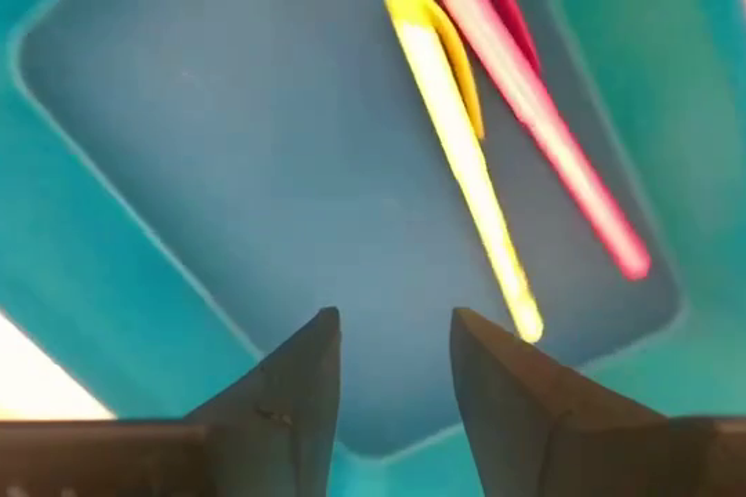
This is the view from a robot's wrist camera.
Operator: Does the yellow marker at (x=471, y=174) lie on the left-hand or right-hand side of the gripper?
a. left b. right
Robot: b
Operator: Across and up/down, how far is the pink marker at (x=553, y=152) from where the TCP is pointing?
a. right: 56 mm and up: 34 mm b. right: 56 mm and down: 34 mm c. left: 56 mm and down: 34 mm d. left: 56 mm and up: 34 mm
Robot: a
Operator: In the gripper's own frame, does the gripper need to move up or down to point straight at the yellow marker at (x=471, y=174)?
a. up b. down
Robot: a
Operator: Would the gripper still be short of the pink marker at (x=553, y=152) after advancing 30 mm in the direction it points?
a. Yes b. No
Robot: a
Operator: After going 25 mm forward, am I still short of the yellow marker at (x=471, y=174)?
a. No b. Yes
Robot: b
